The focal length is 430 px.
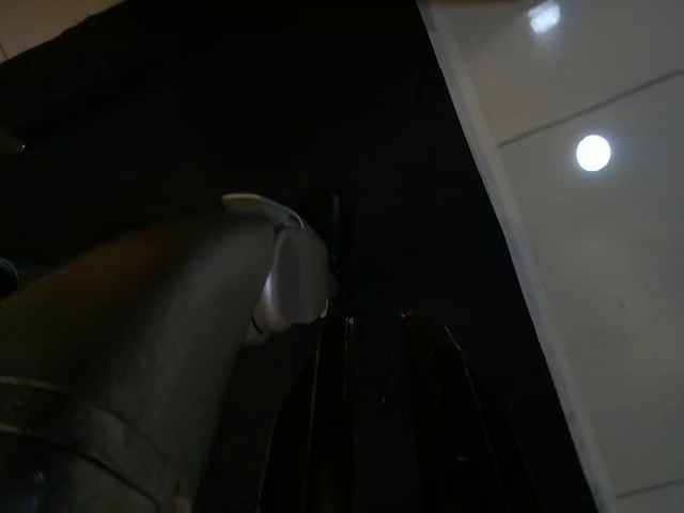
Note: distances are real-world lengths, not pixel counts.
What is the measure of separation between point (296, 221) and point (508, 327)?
1.419 ft

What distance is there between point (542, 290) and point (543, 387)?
5.41 inches

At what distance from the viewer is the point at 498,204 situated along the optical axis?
1.999ft

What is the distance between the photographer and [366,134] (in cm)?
61.8

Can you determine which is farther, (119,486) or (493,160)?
(493,160)

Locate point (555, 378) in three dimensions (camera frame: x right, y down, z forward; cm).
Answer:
(30.1, 18.2, 61.0)

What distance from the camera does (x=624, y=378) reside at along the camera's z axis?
23.57 inches

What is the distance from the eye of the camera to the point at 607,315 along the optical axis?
1.966ft

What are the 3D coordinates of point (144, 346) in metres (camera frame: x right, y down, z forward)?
(-0.050, 0.025, 0.111)

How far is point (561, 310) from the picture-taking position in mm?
608

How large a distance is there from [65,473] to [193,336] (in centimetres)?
4.6

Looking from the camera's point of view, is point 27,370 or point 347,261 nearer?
point 27,370

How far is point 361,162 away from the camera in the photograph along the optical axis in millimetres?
622

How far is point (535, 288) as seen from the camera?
24.04 inches

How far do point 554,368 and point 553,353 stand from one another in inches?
0.83

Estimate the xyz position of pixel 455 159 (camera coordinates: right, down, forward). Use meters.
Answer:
(0.160, -0.127, 0.609)

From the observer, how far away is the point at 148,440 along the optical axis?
9.9cm

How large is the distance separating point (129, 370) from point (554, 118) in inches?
24.92

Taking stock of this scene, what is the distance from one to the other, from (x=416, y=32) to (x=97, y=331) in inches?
24.17

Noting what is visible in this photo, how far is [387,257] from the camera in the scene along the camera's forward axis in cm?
62.7

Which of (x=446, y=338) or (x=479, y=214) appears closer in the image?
(x=446, y=338)
